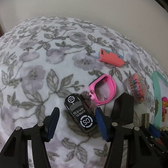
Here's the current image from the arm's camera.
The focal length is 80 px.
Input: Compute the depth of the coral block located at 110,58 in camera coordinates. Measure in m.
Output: The depth is 0.185m.
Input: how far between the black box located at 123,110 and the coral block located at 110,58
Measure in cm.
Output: Approximately 12.7cm.
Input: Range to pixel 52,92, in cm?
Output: Looks like 14.1cm.
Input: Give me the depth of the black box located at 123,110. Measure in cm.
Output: 11.1cm from the camera.
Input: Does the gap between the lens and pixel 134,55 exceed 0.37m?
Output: no
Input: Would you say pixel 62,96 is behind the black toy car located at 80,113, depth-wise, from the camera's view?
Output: yes
